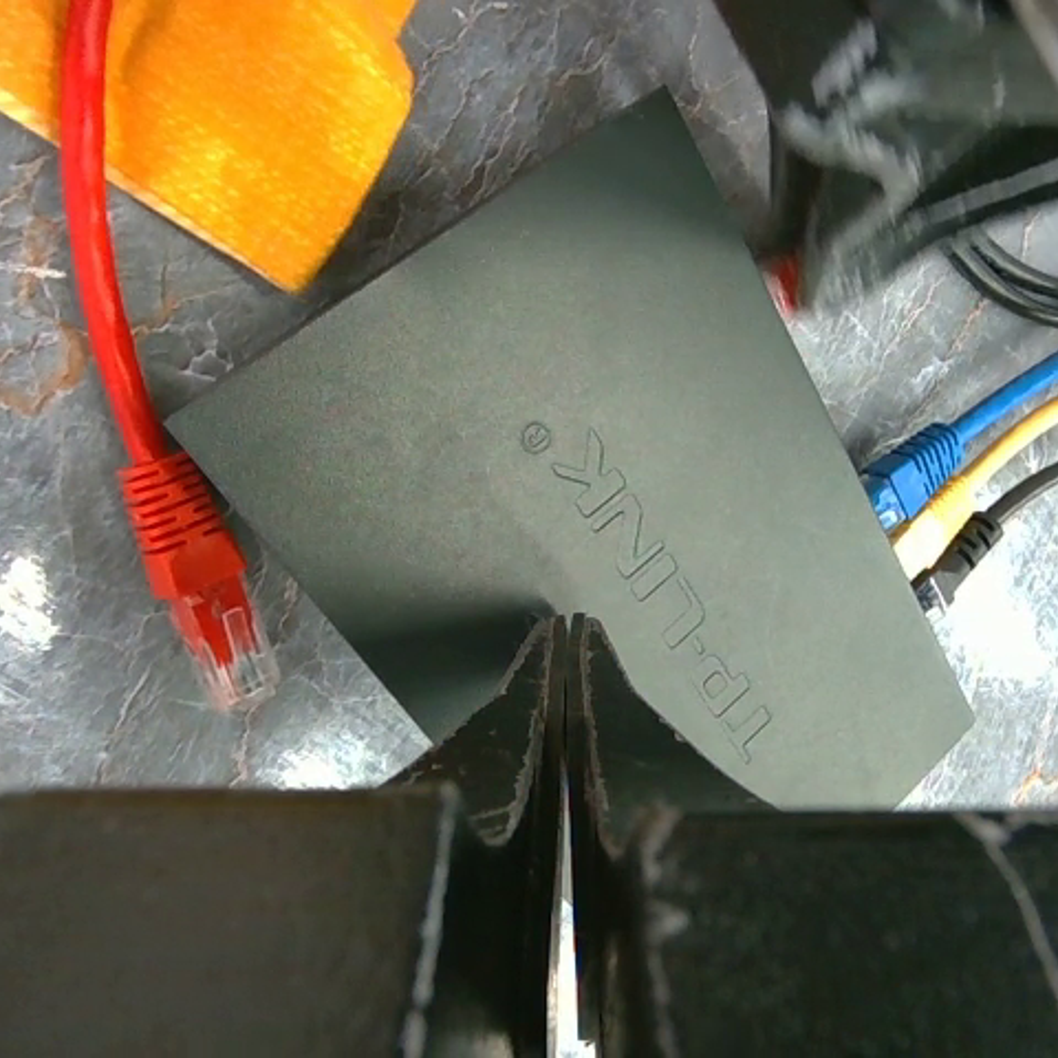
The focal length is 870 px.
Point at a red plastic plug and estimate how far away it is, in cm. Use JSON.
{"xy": [195, 563], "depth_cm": 14.1}
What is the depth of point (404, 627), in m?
0.142
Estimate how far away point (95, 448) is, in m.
0.140
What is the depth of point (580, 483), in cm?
15.2
